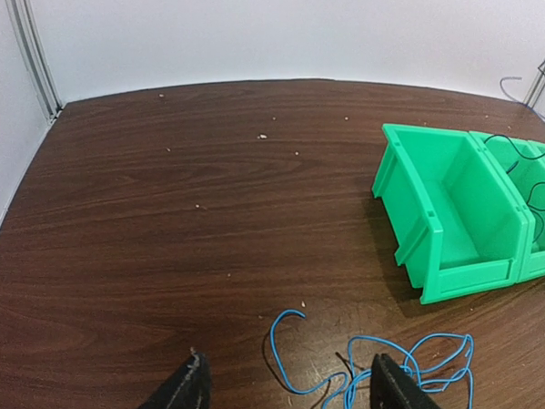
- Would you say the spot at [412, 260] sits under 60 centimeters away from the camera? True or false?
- true
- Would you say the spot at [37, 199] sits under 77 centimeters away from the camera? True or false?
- true
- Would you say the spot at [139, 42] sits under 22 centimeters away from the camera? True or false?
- false
